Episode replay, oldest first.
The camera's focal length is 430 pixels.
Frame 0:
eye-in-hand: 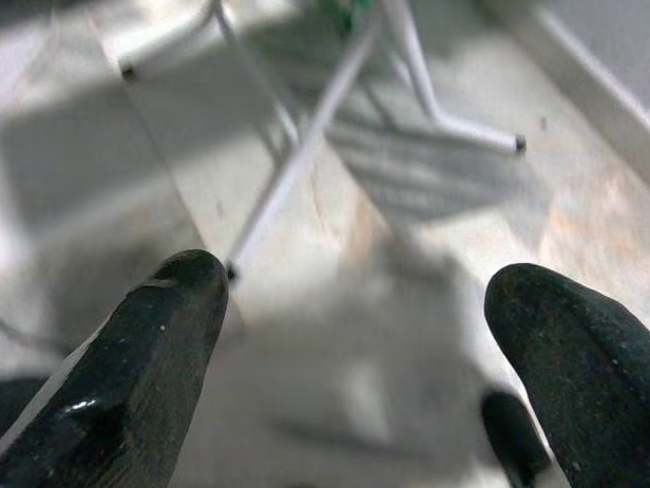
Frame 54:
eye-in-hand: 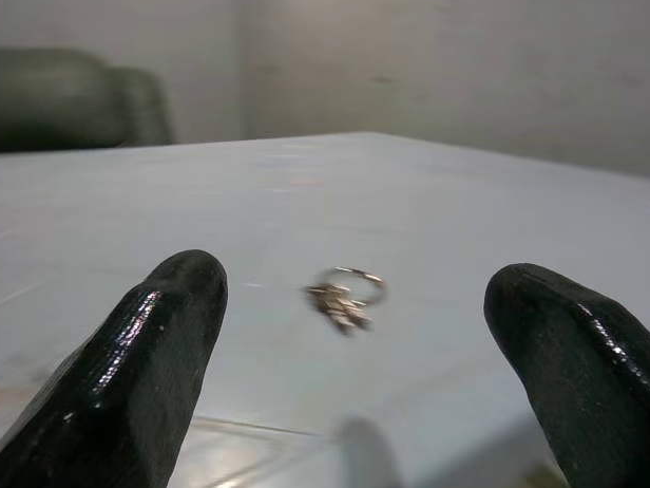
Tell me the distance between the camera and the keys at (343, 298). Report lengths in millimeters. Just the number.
261
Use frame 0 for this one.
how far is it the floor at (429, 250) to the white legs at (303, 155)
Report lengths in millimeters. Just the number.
268
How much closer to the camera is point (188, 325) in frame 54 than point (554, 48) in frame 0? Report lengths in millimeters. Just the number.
773
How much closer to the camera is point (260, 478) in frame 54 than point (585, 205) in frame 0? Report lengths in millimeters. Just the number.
621
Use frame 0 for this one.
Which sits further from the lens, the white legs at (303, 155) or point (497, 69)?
point (497, 69)
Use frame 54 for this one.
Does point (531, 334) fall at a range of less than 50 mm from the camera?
no
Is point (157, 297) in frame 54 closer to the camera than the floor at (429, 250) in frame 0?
yes
